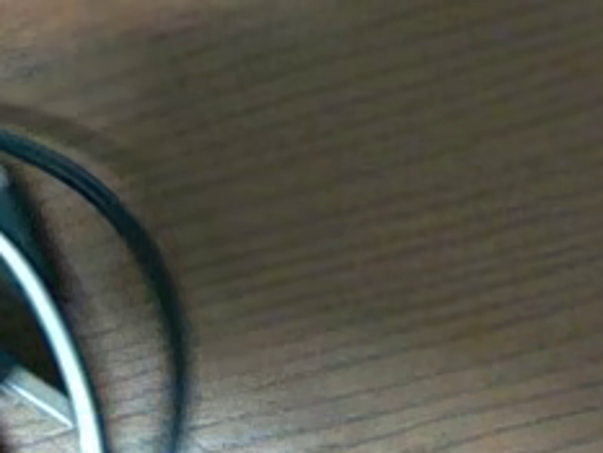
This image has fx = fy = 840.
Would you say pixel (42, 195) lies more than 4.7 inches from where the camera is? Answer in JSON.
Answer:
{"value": true}
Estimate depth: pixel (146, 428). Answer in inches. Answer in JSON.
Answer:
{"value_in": 6.6}
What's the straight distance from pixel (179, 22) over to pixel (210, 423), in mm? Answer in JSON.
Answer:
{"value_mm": 84}
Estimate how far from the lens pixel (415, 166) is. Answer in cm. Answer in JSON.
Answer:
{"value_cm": 18.0}
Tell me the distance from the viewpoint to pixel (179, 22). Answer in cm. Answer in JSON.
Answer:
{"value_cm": 17.9}
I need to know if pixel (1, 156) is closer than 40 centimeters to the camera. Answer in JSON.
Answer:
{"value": true}
